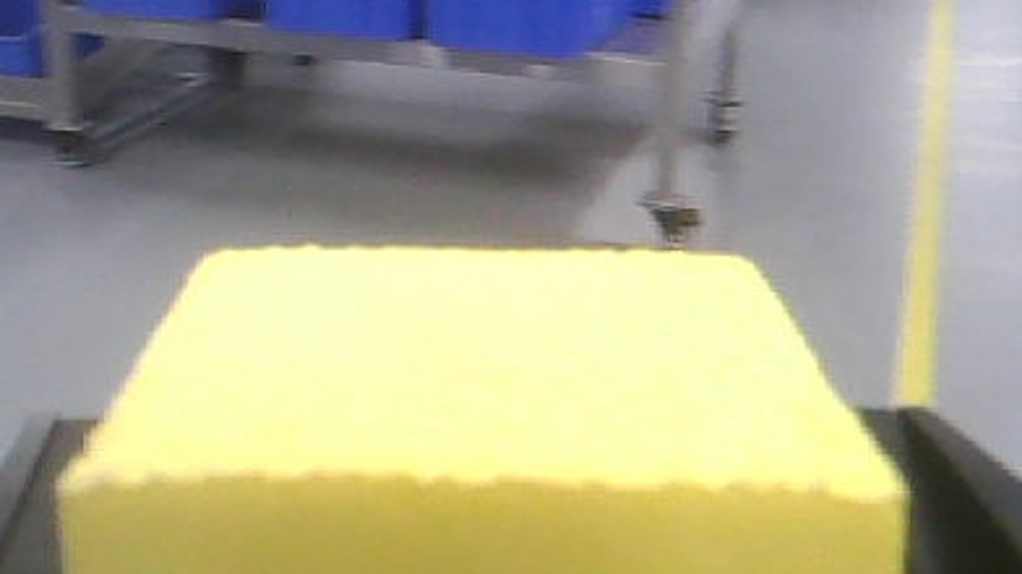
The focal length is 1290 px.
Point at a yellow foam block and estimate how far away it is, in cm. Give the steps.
Pixel: (483, 530)
Edges: (61, 530), (905, 530)
Span in pixels = 905 - 61 = 844 px
Physical span ≈ 5.0 cm
Distance from the camera = focal length · physical span / span in pixels = 1290 · 5.0 / 844 = 7.6 cm
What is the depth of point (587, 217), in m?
2.67
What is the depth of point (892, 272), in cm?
242.6
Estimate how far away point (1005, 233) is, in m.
2.59
